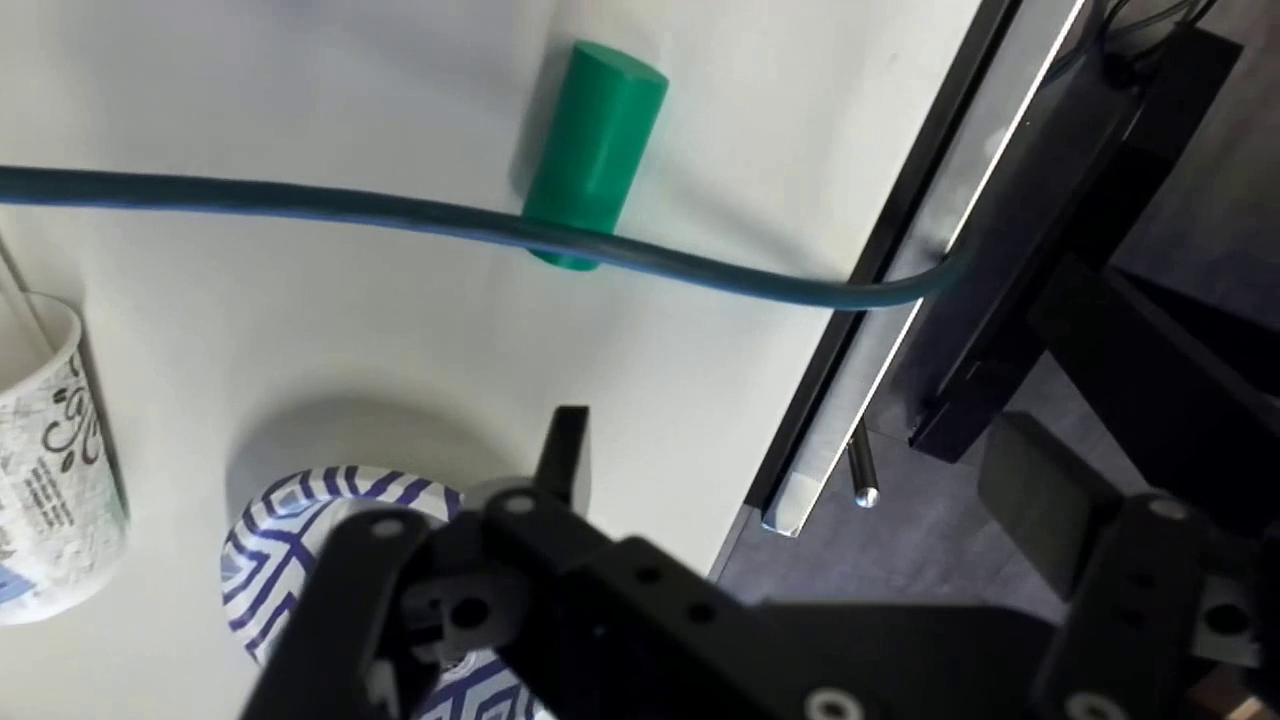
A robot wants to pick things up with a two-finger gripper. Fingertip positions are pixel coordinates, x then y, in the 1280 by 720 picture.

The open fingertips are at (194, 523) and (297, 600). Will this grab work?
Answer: No

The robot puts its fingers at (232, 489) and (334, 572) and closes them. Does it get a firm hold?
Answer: Yes

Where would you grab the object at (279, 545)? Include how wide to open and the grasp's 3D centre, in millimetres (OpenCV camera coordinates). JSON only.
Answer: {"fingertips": [[266, 446], [353, 516]], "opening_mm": 45, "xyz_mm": [-140, 50, 306]}

